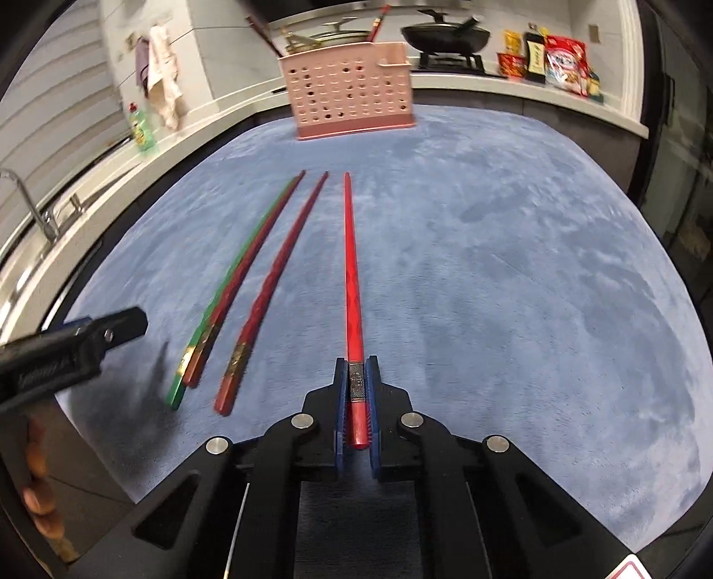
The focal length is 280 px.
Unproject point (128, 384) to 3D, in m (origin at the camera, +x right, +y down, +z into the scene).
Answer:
(-0.159, 0.059, 0.134)

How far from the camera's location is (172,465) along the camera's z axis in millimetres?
100

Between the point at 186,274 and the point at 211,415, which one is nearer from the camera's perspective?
the point at 211,415

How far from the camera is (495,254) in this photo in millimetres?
164

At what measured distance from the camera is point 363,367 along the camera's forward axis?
120 mm

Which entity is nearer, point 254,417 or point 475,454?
point 475,454

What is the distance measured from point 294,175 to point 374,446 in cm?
28.5

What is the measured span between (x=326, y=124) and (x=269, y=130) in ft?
0.66

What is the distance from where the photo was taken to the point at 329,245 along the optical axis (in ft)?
0.62

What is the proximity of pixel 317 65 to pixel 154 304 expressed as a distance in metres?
0.36

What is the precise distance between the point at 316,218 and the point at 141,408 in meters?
0.19

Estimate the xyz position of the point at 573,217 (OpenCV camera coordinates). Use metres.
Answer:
(0.190, -0.073, 0.181)

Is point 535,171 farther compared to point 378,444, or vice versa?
point 535,171

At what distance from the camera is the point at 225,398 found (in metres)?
0.12

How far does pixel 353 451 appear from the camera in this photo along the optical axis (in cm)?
10.3

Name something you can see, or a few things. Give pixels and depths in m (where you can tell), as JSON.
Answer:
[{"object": "stove", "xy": [451, 62]}, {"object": "green chopstick", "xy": [200, 329], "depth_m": 0.151}, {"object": "bright red chopstick", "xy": [350, 267], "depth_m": 0.166}, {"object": "pink utensil basket", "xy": [350, 96], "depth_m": 0.324}]

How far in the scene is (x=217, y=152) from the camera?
1.480 ft

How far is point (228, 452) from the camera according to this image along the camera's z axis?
0.198 ft
